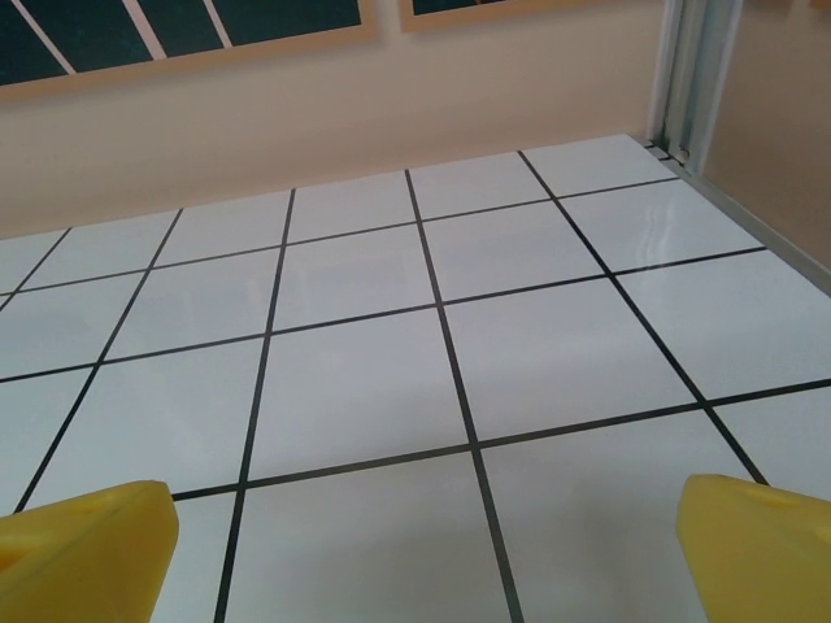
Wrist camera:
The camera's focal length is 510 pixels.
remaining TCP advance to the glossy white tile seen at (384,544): 63 millimeters.
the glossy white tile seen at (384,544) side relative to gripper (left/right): Left.
